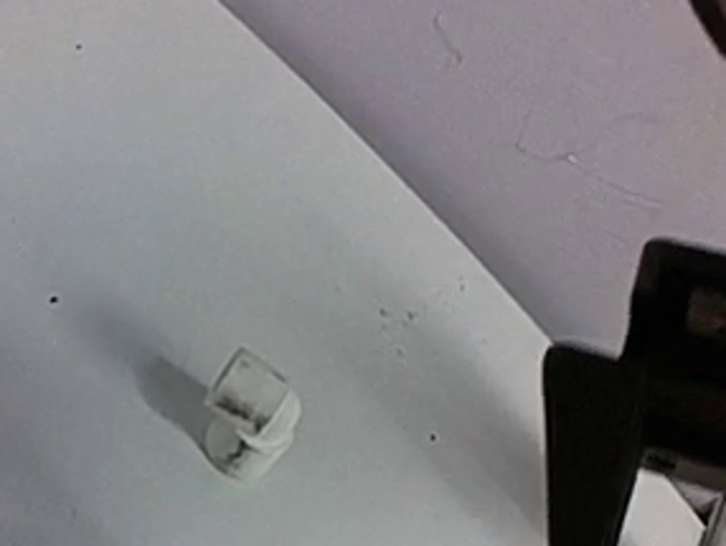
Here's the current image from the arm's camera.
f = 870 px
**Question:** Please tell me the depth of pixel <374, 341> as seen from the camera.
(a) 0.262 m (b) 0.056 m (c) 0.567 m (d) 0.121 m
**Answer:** (c)

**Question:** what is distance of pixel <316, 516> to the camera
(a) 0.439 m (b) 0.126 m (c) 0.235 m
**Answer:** (a)

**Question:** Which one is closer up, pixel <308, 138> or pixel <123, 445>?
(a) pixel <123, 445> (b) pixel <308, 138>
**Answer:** (a)

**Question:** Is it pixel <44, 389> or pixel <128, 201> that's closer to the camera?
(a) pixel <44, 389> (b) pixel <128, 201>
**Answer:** (a)

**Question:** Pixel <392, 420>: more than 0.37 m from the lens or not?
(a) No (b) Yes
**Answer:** (b)

